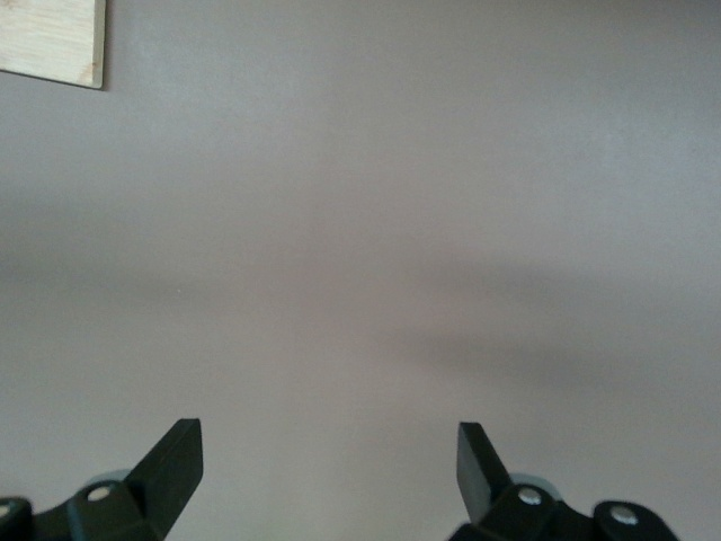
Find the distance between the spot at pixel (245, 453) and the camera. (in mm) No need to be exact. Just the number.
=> 548
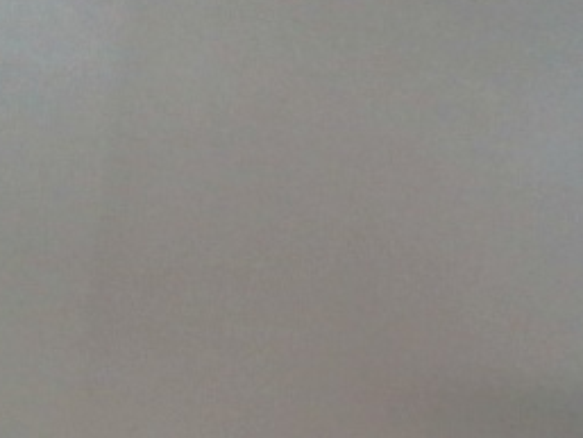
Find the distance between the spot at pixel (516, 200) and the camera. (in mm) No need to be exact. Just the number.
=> 517
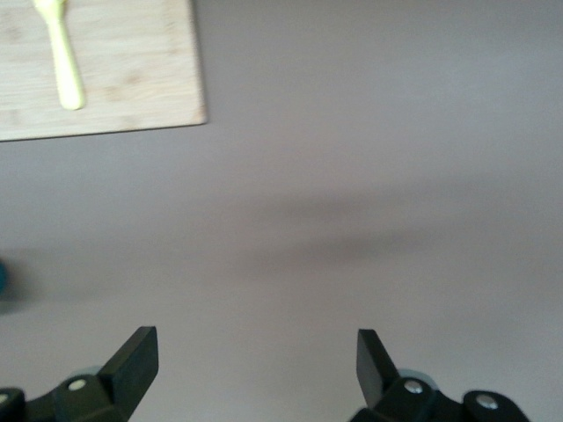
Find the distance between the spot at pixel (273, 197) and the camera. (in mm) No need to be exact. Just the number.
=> 501
